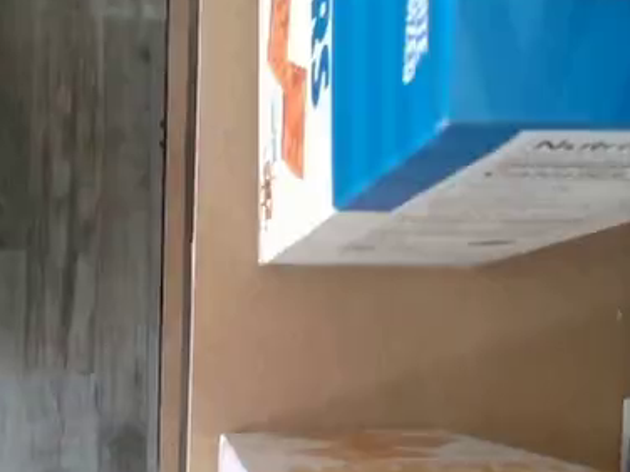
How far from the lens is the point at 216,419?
0.321 meters

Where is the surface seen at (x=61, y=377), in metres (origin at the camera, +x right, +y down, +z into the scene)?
(-0.257, 0.143, 1.011)

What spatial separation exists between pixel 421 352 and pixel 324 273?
4.1cm

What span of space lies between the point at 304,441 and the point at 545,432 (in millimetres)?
94

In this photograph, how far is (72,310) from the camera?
102.2cm

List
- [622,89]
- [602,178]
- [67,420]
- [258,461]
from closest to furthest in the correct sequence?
1. [622,89]
2. [602,178]
3. [258,461]
4. [67,420]

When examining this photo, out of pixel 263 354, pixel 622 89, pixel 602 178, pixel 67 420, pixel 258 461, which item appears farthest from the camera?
pixel 67 420

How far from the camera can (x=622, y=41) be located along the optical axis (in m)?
0.124

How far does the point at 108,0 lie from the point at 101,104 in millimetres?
112

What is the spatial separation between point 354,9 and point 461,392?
0.179m

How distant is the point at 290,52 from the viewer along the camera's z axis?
257mm

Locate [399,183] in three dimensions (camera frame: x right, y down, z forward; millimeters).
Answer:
(14, -9, 169)

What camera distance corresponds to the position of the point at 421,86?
0.138 meters

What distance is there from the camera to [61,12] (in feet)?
3.479

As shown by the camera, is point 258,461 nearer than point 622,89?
No

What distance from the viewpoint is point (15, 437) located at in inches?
39.17

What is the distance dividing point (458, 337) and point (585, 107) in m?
0.218

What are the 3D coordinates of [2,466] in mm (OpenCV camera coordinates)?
(-310, 228, 989)

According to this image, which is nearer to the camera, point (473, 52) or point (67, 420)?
point (473, 52)

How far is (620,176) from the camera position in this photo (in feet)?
0.527

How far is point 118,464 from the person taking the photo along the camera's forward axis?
1009 mm

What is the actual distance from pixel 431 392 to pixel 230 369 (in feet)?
0.220

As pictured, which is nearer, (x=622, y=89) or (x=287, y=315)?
(x=622, y=89)
